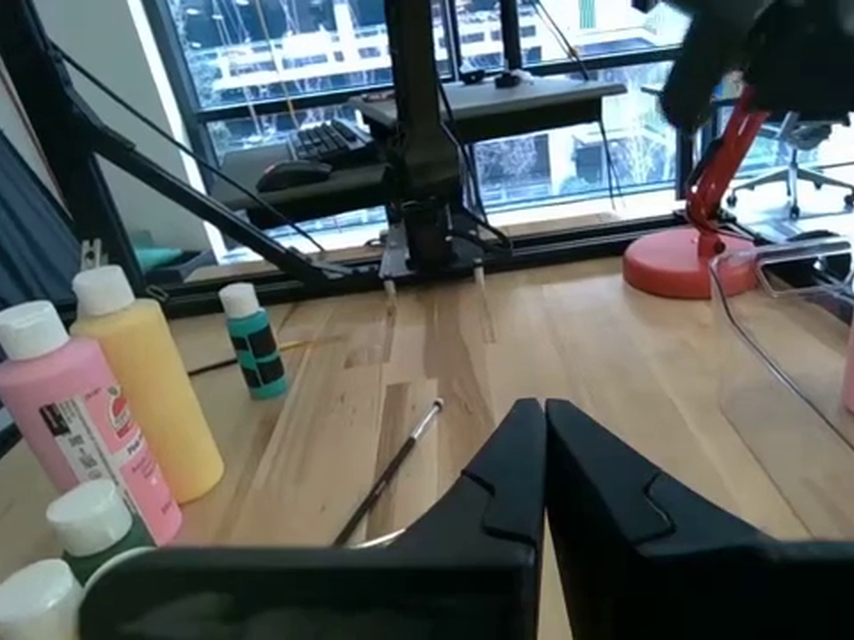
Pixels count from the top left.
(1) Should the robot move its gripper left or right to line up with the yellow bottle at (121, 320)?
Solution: Left
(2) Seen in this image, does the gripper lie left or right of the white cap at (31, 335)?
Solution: Right
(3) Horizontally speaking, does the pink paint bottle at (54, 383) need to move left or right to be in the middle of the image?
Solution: Right
